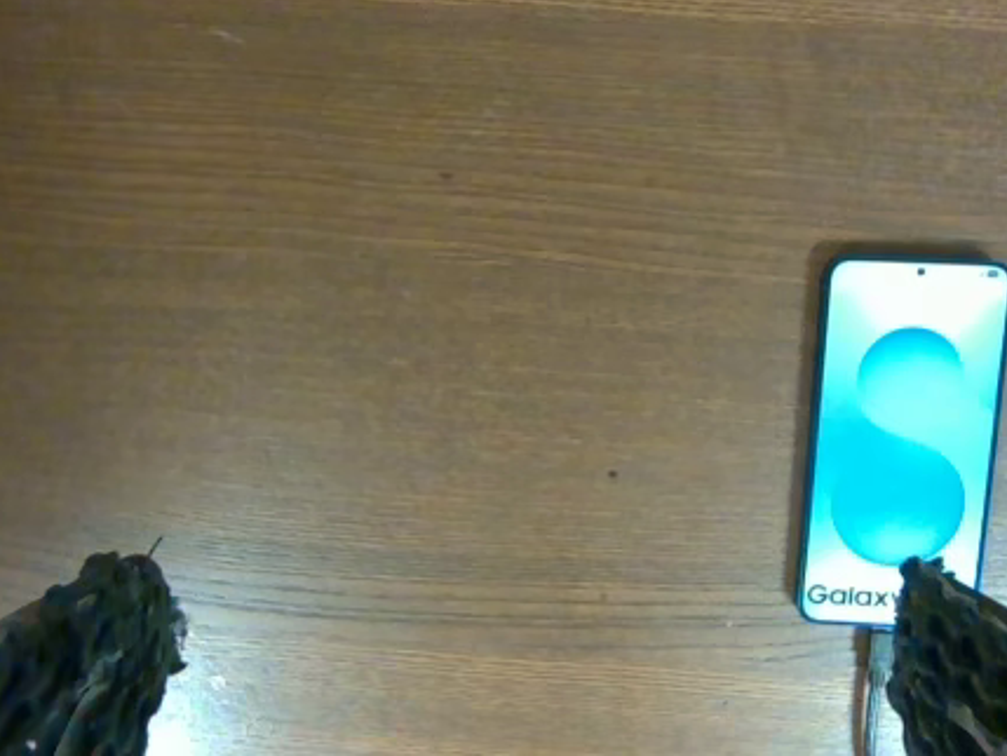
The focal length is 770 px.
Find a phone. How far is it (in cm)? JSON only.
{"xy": [914, 320], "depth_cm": 31.3}
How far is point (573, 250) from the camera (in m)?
0.322
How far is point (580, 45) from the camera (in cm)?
31.2
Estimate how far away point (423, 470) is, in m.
0.336
